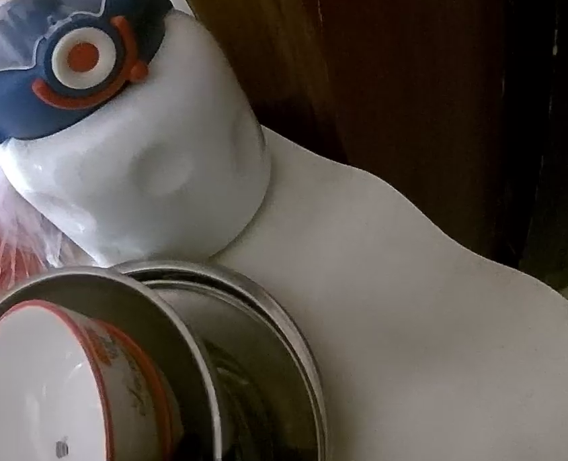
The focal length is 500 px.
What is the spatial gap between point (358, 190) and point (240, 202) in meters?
0.056

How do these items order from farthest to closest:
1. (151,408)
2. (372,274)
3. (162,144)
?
(372,274) > (162,144) > (151,408)

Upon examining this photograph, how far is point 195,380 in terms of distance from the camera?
0.127 metres

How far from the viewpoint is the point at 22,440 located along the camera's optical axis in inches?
5.22

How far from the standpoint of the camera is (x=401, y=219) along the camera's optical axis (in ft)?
0.726

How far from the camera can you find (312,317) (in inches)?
8.18

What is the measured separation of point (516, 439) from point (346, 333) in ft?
0.265

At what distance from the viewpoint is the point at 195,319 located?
196 millimetres

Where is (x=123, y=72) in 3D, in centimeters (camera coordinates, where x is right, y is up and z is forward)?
(-5.2, 5.6, 15.9)

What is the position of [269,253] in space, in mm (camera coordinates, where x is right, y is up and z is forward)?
(-7, -11, 232)

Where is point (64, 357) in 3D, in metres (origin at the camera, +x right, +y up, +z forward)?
(-0.065, -0.037, 0.134)

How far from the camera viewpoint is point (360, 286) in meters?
0.209

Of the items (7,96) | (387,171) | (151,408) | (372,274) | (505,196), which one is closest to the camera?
(151,408)

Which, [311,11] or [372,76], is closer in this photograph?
[311,11]

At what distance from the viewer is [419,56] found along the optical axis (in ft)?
0.925

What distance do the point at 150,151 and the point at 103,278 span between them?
0.057 meters

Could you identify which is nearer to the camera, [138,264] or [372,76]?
[138,264]

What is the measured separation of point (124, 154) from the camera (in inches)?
6.93

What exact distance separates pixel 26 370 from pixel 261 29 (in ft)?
0.598

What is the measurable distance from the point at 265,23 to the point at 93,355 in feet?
0.577

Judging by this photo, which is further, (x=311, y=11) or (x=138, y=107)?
(x=311, y=11)

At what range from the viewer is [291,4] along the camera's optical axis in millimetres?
207

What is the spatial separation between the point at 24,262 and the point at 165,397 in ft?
0.508
